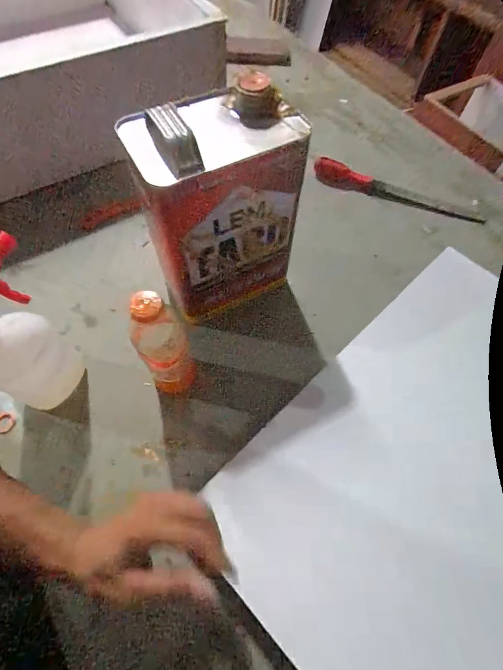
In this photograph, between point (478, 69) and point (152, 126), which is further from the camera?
point (478, 69)

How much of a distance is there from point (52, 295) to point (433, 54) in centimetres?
244.5

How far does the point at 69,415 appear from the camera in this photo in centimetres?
46.0

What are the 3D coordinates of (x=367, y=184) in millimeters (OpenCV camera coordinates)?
(210, -273, 655)

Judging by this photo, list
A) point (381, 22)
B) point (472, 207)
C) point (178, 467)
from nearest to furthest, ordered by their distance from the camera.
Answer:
point (178, 467) → point (472, 207) → point (381, 22)

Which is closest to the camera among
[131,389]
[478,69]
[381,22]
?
[131,389]

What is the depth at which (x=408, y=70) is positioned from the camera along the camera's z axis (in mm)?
2237

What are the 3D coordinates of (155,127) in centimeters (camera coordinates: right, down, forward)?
(-8.6, -18.5, 32.2)

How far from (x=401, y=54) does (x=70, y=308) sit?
101.05 inches

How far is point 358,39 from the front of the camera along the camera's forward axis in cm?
225.3

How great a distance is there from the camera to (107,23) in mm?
901

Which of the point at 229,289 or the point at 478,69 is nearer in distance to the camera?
the point at 229,289

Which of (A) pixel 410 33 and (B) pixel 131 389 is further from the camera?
(A) pixel 410 33

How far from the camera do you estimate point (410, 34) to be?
6.468 ft

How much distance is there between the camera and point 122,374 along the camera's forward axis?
480 mm

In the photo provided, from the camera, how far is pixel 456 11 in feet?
5.452

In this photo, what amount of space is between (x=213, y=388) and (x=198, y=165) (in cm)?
27.5

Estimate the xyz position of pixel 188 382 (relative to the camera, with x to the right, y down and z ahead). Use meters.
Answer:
(-0.084, 0.063, 0.482)

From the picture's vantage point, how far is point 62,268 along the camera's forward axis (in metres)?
0.556

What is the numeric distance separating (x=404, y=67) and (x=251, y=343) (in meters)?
2.560

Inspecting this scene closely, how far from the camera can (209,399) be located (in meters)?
0.478

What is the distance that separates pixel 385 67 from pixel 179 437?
275.3 centimetres

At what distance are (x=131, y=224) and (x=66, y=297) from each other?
0.538 feet
